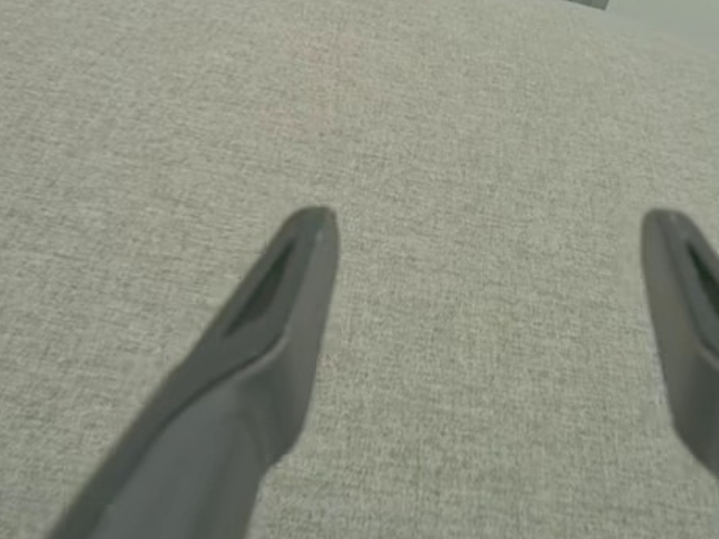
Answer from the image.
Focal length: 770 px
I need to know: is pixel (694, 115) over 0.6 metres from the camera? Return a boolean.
False
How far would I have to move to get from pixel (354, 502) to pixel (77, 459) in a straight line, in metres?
0.063 metres.
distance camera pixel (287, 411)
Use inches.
3.4 inches.
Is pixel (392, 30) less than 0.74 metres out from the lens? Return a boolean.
True
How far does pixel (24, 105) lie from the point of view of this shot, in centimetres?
25.9 centimetres.
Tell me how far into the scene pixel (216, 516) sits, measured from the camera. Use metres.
0.073 metres.
